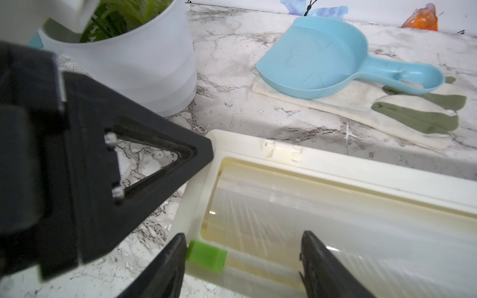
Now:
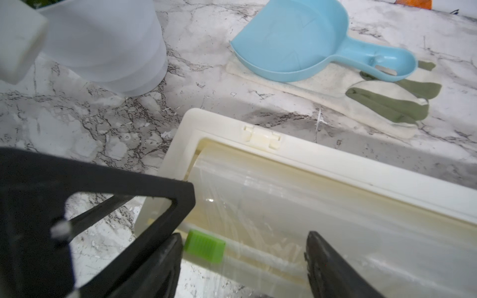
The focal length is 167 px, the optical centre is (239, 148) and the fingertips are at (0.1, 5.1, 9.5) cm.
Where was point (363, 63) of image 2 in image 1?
[389, 79]
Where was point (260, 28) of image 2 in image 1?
[281, 52]
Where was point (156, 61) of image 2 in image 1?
[189, 84]
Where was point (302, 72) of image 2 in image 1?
[327, 89]
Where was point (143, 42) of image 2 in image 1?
[180, 67]
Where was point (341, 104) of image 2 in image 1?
[370, 118]
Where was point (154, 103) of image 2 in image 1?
[185, 122]
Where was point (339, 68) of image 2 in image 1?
[362, 85]
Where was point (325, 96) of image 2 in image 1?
[352, 110]
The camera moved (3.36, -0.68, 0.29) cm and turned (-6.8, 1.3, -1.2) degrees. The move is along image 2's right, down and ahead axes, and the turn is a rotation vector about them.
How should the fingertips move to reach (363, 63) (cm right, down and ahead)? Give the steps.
In image 1: (389, 79)
Lens distortion: small
Without the rotation = (389, 79) rotated by (6.8, -1.3, 1.2) degrees = (392, 60)
Disparity in x = 392 − 363 = 29 px
Pixels from centre = 392 − 239 = 153 px
Depth = (focal length × move right − pixels from centre × move ahead) ÷ disparity = (167 × 3.36 − 153 × 0.29) ÷ 29 = (561.12 − 44.37) ÷ 29 = 516.75 ÷ 29 = 17.8 cm
Right of the camera ≈ 13.2 cm
Down from the camera ≈ -8.4 cm
From the fingertips = (right, down, depth) − fingertips = (13.2, -8.4, 17.8) − (0.1, 5.1, 9.5) = (13.1, -13.5, 8.3) cm
Between the fingers? no
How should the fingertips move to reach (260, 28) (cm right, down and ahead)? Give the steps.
In image 1: (281, 52)
Lens distortion: small
Without the rotation = (281, 52) rotated by (6.8, -1.3, 1.2) degrees = (283, 25)
Disparity in x = 283 − 260 = 23 px
Pixels from centre = 283 − 239 = 44 px
Depth = (focal length × move right − pixels from centre × move ahead) ÷ disparity = (167 × 3.36 − 44 × 0.29) ÷ 23 = (561.12 − 12.76) ÷ 23 = 548.36 ÷ 23 = 23.8 cm
Right of the camera ≈ 3.0 cm
Down from the camera ≈ -15.9 cm
From the fingertips = (right, down, depth) − fingertips = (3.0, -15.9, 23.8) − (0.1, 5.1, 9.5) = (2.9, -21.0, 14.3) cm
Between the fingers? no
